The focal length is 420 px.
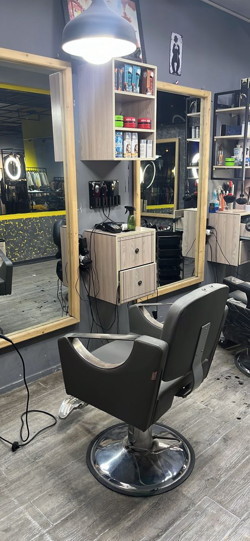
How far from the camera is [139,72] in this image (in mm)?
2868

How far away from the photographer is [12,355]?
287 cm

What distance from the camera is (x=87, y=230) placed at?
123 inches

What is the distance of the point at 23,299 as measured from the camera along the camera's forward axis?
291cm

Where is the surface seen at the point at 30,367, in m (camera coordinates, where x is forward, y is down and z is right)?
(3.00, 0.69, -0.68)

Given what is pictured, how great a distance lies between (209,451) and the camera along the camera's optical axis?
7.52 ft

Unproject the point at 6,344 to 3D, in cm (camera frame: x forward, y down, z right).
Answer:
(277, 49, -79)

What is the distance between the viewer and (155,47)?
3314 mm

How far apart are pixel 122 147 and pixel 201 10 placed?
1.81m

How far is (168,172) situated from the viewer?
3.64 meters

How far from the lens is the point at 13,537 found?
1767mm

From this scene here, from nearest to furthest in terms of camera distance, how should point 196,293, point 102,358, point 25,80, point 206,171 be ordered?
point 196,293 < point 102,358 < point 25,80 < point 206,171

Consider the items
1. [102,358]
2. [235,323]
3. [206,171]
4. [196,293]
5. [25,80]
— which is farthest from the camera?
[206,171]

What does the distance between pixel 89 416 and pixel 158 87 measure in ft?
8.33

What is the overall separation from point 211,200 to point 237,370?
1802 millimetres

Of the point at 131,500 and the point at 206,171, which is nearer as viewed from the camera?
the point at 131,500

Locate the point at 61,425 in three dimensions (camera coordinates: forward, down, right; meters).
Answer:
(2.51, 0.93, -0.38)

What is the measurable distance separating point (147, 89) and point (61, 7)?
75 cm

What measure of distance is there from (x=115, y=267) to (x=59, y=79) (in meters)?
1.30

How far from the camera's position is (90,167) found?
10.0ft

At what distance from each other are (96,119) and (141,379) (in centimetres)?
183
